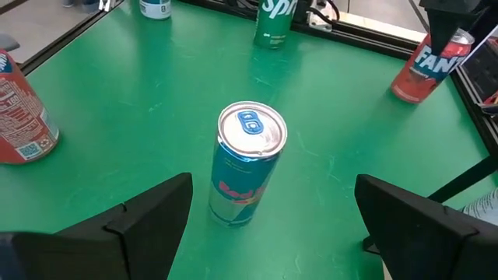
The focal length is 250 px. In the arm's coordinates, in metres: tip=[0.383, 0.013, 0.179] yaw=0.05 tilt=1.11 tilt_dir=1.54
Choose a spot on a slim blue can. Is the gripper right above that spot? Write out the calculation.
Slim blue can: pixel (247, 159)
Where the gripper would land: below the picture
Error right in the picture ≈ -0.007 m
Error up in the picture ≈ 0.046 m
Picture right, in the arm's axes = (cos(yaw), sin(yaw)) = (cos(0.05), sin(0.05)) = (0.999, 0.050)
Picture up, in the arm's axes = (-sin(yaw), cos(yaw)) = (-0.050, 0.999)
Move = error right × picture right + error up × picture up = -0.007 × (0.999, 0.050) + 0.046 × (-0.050, 0.999) = (-0.009, 0.046) m
New position = tip + move = (0.383, 0.013) + (-0.009, 0.046) = (0.374, 0.059) m
Distance to move = √((-0.009)² + 0.046²) = 0.047 m
Lined up (within 0.02 m)? 0.047 ≥ 0.02, so no
